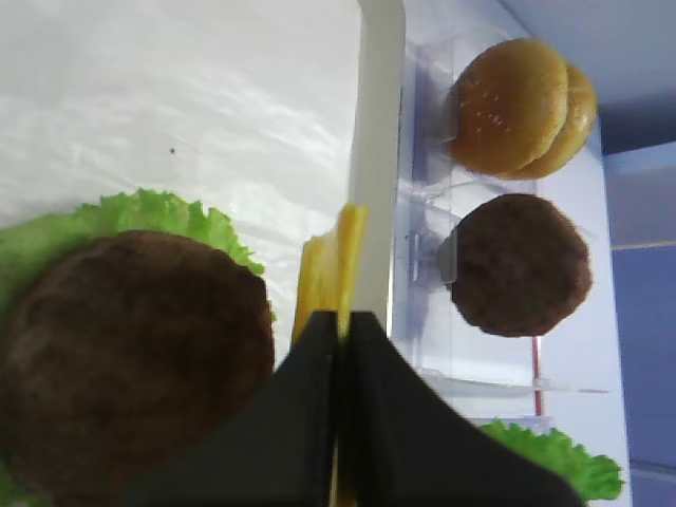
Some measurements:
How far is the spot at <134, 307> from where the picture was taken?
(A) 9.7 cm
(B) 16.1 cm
(B) 16.1 cm
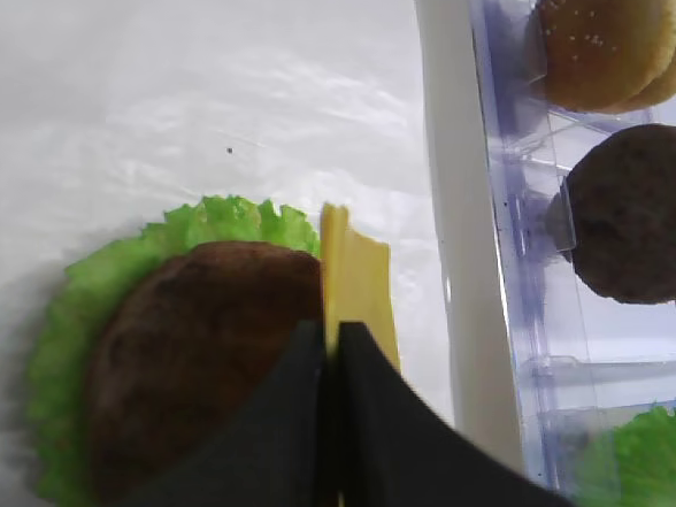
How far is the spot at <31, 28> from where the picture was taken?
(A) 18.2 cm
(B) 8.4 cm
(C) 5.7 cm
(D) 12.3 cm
(A) 18.2 cm
